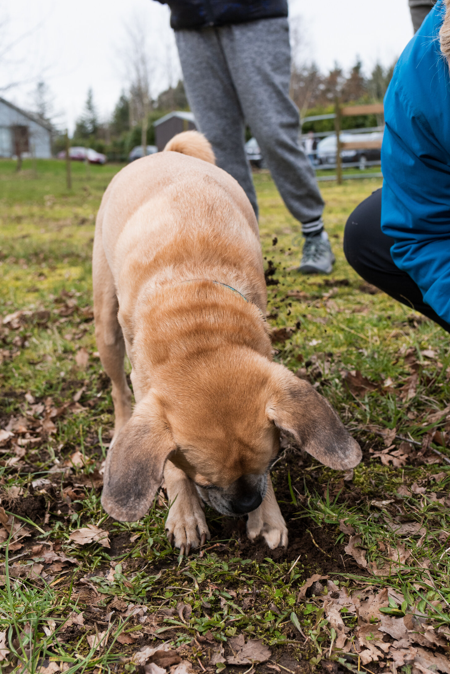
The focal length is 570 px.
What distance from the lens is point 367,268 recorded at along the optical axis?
11.2 feet

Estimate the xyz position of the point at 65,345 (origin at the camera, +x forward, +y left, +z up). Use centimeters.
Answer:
(494, 137, -7)

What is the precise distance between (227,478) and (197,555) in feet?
1.94

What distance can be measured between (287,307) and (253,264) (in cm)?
186

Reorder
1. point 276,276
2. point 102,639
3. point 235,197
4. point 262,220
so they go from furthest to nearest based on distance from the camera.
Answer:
point 262,220 > point 276,276 > point 235,197 > point 102,639

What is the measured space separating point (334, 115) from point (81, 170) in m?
26.7

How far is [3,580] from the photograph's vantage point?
2.37 meters

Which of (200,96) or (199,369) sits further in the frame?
(200,96)

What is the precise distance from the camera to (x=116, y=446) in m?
2.07

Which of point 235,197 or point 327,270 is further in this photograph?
point 327,270

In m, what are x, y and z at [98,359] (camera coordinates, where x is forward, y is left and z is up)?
(4.68, 1.03, -0.18)

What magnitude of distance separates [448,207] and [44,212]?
14539 mm

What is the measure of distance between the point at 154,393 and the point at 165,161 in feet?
6.08

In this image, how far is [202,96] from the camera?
528 cm

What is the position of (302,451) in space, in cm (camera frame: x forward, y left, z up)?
(308, -42, -62)

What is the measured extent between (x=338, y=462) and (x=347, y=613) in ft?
1.81

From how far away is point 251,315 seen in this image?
252cm

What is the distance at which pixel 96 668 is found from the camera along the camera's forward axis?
1.94m

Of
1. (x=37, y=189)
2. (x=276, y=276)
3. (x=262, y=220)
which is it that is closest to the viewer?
(x=276, y=276)

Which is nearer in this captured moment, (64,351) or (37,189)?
(64,351)

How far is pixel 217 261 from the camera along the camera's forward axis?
8.87ft

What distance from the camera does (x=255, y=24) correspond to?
4.87 m

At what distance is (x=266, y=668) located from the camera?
1.90 meters
